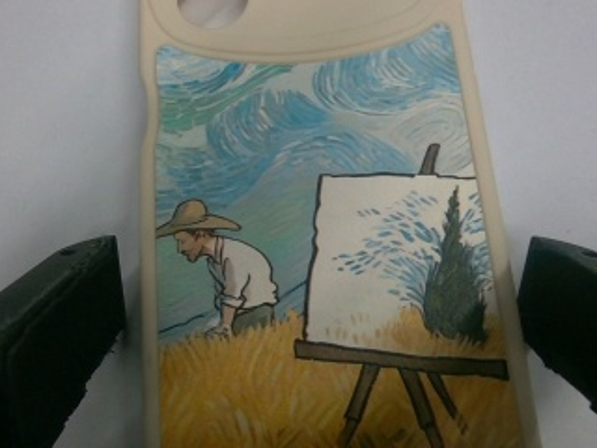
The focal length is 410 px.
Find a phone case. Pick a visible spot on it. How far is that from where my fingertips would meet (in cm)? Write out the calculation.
Where the fingertips would meet: pixel (318, 251), depth ≈ 11.4 cm
Phone case: pixel (334, 338), depth ≈ 8.6 cm
Forward = object depth - fingertip depth = 8.6 - 11.4 = -2.8 cm
Right of the fingertips ≈ 0.1 cm
Down from the fingertips ≈ 1.7 cm
Distance = √(forward² + right² + down²) = √((-2.8)² + 0.1² + 1.7²) = 3.3 cm
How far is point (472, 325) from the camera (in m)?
0.086
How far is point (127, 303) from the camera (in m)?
0.097
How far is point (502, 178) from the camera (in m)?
0.105
